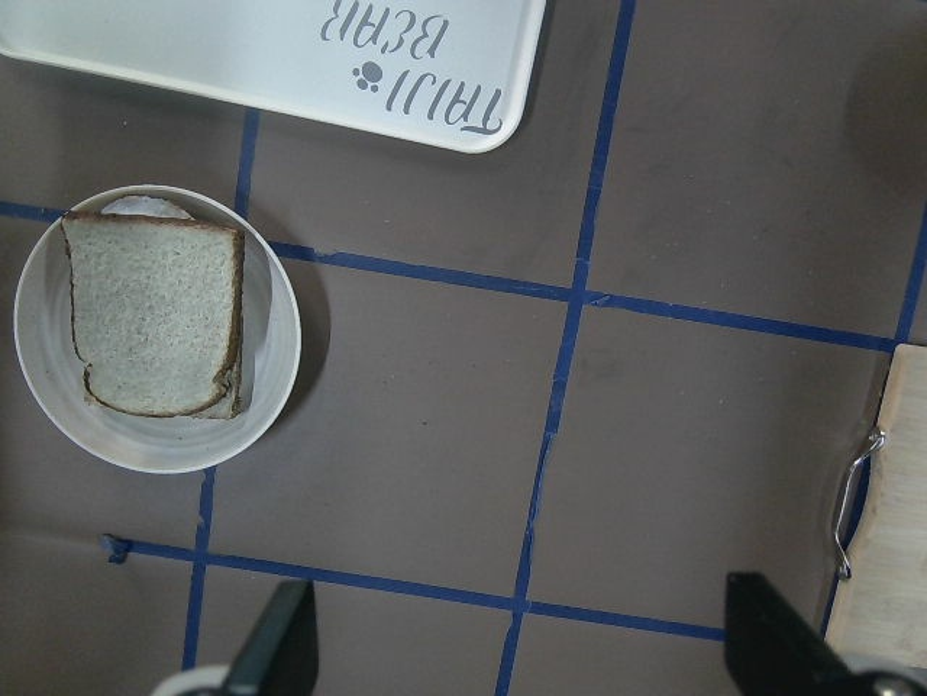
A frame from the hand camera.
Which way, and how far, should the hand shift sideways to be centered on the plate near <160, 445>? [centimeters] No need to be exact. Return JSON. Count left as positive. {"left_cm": 24}
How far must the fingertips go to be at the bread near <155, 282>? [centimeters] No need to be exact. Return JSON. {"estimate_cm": 37}
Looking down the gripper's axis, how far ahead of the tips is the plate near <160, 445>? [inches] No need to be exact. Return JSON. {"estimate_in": 13}
